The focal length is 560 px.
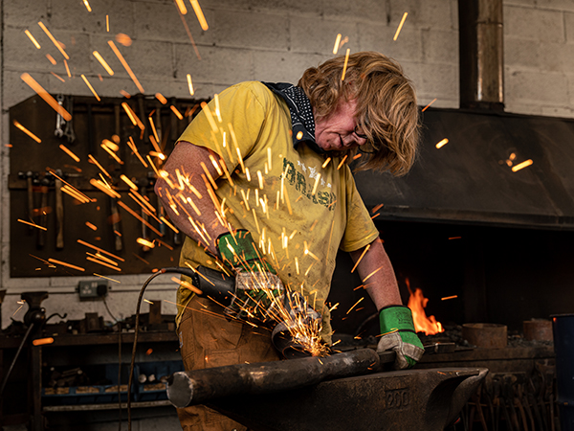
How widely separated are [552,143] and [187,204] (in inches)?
106

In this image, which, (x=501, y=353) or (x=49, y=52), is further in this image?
(x=49, y=52)

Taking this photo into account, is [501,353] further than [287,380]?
Yes

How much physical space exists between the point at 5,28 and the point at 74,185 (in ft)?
3.27

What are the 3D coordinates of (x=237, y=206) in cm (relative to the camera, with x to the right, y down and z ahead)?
(-13, -2, 150)

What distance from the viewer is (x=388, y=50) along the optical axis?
12.6 feet

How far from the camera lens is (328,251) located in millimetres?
1660

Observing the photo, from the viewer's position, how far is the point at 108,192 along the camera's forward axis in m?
3.27

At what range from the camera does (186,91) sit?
11.4ft

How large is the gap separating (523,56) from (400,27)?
95 centimetres

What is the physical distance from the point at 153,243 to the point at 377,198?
137 centimetres

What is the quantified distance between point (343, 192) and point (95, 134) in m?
2.02

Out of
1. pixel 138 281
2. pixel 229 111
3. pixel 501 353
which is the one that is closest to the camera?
pixel 229 111

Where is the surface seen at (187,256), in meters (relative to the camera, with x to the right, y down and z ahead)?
(-0.27, 0.11, 1.53)

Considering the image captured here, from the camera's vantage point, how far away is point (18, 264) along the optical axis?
10.3 ft

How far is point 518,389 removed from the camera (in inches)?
109

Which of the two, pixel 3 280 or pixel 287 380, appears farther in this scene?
pixel 3 280

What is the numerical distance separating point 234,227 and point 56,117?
221 centimetres

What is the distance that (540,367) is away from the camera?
9.21 ft

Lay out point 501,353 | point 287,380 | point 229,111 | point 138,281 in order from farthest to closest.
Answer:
point 138,281, point 501,353, point 229,111, point 287,380

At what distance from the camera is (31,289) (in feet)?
10.3

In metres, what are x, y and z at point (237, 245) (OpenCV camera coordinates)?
(-0.12, 0.07, 1.34)

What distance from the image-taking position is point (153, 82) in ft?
11.2
